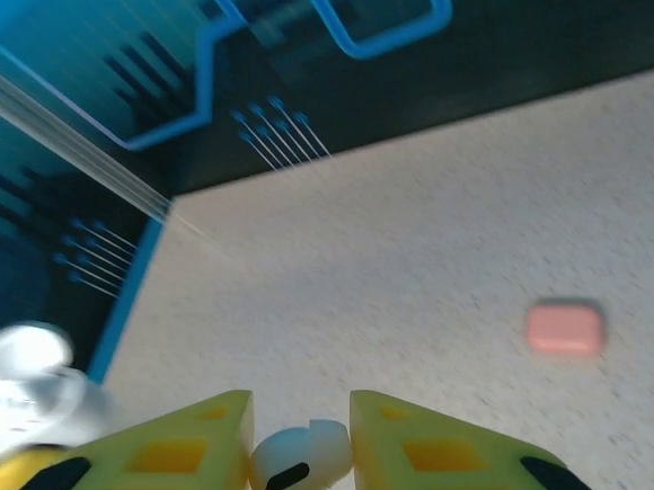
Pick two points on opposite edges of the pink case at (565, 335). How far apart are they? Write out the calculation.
Real span ≈ 4.3 cm
Edges: (565, 304), (565, 353)
Span in pixels = 353 - 304 = 49 px
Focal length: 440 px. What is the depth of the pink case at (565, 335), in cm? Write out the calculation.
Distance from the camera = focal length × real span / span in pixels = 440 × 4.3 / 49 = 38.6 cm
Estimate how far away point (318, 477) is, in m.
0.085
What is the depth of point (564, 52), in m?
0.475
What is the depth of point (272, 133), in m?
0.692
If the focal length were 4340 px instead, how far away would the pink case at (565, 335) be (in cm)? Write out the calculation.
Distance from the camera = focal length × real span / span in pixels = 4340 × 4.3 / 49 = 380.9 cm
